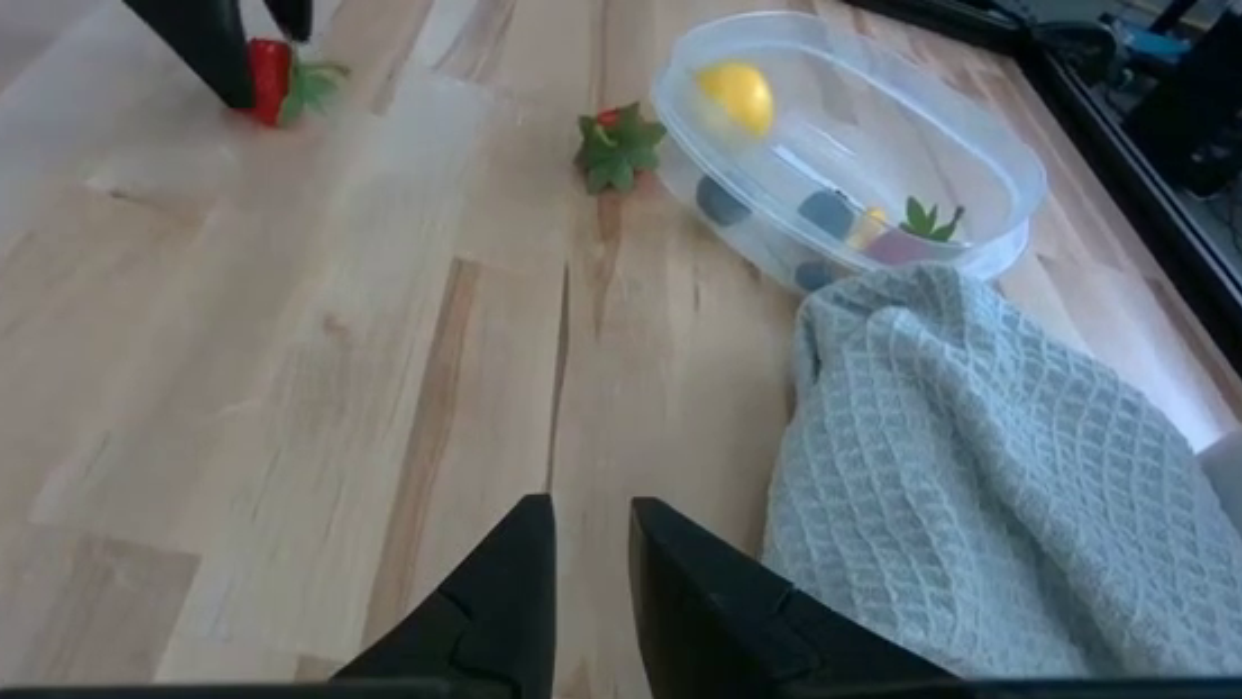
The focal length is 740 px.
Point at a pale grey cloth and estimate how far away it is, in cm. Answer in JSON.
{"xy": [996, 513], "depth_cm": 19.1}
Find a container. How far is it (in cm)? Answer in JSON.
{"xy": [874, 138], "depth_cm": 40.1}
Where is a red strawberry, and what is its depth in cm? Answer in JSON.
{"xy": [270, 55], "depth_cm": 27.8}
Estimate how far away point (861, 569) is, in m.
0.177
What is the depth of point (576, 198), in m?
0.318
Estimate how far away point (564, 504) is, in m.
0.223
